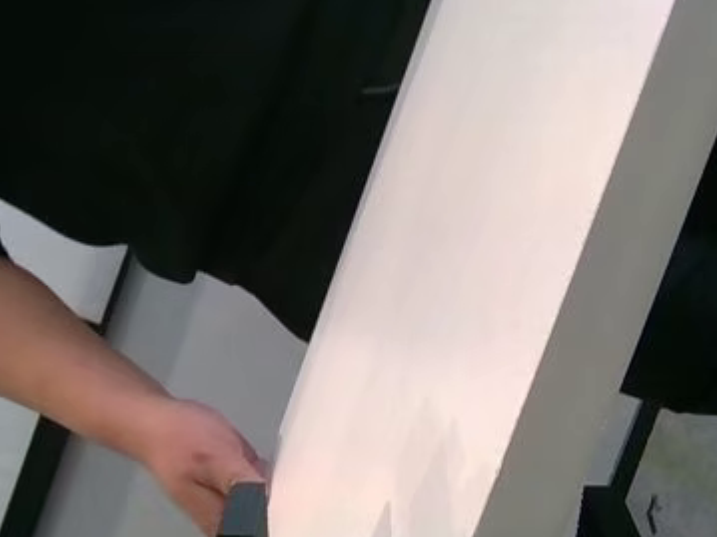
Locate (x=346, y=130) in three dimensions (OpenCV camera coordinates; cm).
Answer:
(-0.8, -9.7, 56.1)

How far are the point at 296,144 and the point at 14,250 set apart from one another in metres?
0.86

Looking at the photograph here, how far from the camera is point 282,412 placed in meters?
1.37

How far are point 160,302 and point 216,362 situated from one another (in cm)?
13.9

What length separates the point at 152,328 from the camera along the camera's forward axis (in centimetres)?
133.0

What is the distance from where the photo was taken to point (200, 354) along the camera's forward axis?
134.5 centimetres

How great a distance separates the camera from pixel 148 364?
133.2cm

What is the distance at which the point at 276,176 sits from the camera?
57.4cm

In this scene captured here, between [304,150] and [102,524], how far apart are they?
1008 millimetres

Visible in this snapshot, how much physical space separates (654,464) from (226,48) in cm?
122.0

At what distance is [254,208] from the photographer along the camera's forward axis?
58.5 centimetres

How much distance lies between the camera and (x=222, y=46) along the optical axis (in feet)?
1.76

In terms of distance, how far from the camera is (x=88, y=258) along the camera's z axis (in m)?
1.29

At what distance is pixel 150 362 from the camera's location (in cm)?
133.2

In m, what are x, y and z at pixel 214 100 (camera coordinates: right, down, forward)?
(-0.098, -0.114, 0.544)

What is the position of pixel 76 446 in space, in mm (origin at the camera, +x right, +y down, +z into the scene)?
(-476, 301, 1318)
